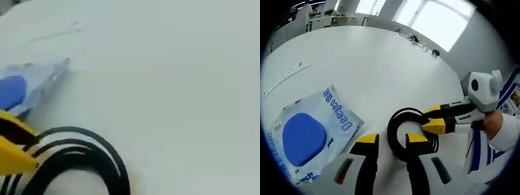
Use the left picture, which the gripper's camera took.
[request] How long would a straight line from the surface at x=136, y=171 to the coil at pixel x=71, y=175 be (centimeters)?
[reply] 5.4 cm.
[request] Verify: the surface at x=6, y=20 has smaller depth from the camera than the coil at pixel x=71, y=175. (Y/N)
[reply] N.
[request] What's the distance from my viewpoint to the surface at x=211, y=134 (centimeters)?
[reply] 15.2 cm.
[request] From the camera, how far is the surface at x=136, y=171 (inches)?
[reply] 5.6 in.
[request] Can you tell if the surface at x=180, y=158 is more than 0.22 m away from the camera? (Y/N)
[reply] N.
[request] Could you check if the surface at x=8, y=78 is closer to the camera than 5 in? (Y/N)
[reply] N.
